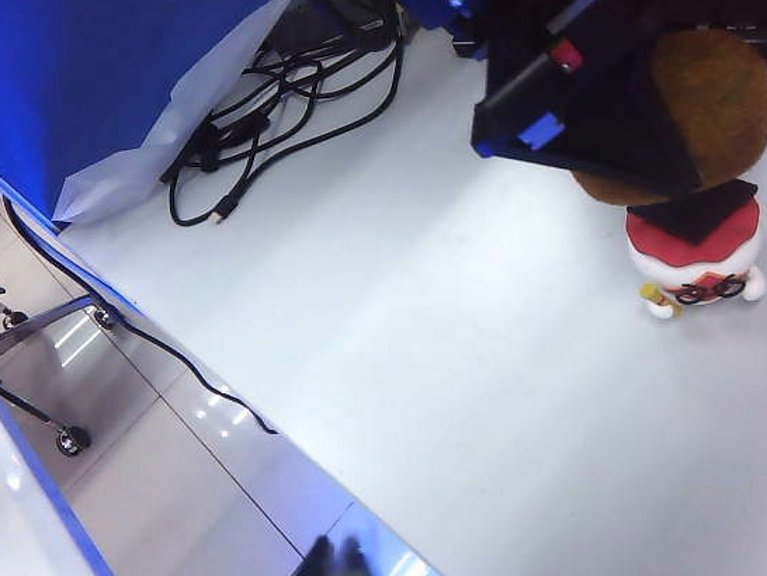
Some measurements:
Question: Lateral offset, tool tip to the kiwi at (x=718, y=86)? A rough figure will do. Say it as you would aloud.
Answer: Right by eleven centimetres

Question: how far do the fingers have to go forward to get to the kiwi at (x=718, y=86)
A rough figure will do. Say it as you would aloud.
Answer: Fifteen centimetres

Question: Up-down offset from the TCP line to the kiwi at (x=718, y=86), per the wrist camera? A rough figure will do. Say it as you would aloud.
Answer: Up by three centimetres

